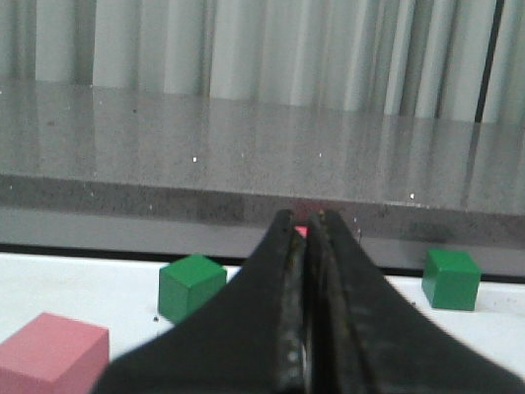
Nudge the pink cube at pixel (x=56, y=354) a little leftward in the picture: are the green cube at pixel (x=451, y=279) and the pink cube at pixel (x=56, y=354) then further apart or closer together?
further apart

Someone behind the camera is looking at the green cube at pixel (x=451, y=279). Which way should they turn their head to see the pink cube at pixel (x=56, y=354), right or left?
left

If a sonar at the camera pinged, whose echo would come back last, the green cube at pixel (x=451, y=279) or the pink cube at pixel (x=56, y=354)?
the green cube

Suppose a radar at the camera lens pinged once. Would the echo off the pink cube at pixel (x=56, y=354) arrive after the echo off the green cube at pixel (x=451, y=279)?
no

